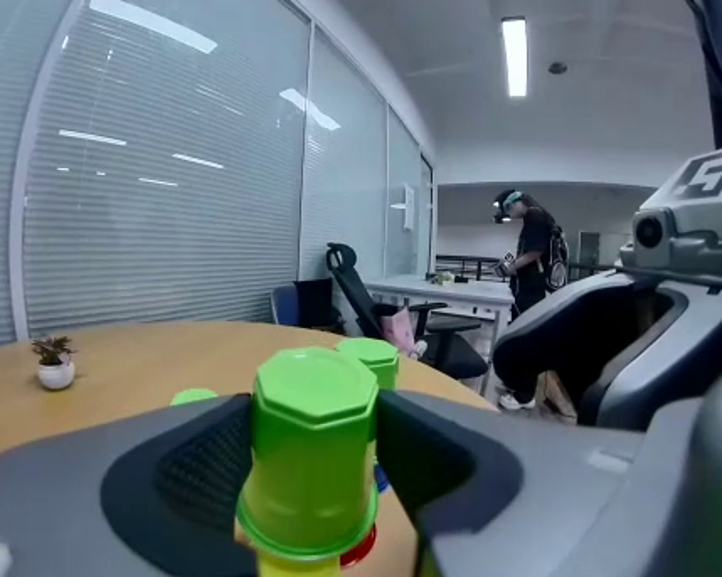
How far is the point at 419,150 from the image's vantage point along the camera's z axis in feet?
10.130

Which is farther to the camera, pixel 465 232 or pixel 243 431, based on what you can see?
pixel 465 232

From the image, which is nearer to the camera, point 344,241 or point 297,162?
point 297,162

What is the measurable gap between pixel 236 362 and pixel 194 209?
0.592 meters

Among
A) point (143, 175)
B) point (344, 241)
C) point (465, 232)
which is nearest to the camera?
point (143, 175)

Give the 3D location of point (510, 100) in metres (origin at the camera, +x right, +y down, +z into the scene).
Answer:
(2.244, -2.615, 2.931)

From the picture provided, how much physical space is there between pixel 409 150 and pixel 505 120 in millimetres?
2026

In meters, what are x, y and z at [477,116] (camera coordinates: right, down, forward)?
(1.905, -2.628, 3.421)

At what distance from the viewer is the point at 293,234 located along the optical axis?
46.50 inches

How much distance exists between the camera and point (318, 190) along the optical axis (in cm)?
131.0

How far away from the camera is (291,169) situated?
1.113 meters

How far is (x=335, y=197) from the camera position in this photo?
57.63 inches

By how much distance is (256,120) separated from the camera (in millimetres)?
885

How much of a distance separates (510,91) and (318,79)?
8.305 feet

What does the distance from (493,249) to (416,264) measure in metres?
1.934

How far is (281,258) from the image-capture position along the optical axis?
3.708 feet

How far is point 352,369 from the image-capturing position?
98 millimetres

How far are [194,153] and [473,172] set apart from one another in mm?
4065

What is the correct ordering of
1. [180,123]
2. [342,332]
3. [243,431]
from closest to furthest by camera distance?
[243,431] → [180,123] → [342,332]

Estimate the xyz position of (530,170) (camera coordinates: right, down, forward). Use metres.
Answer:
(2.596, -1.699, 3.336)

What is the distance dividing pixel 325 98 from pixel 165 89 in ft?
3.204

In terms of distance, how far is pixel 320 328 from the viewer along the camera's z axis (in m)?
1.113

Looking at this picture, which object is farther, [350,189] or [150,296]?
[350,189]
